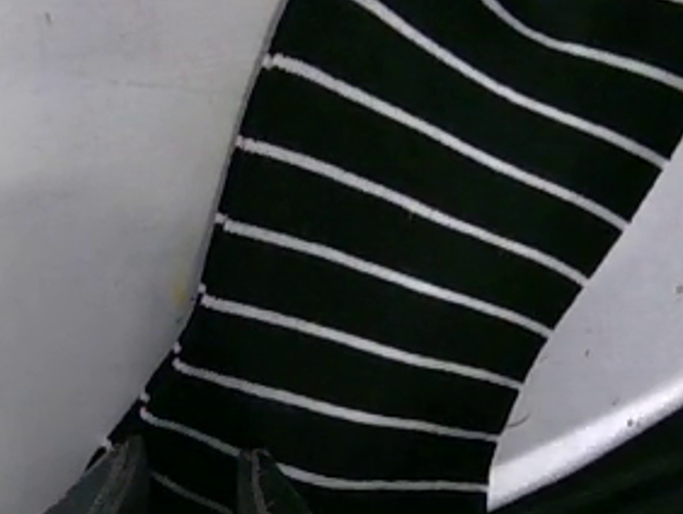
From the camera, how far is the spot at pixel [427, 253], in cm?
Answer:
16.5
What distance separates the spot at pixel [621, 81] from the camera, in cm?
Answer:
17.8
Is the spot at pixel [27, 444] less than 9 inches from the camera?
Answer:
yes
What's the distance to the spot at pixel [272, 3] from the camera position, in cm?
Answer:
14.1
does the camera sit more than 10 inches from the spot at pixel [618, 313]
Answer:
no
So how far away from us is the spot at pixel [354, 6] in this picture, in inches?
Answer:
5.7
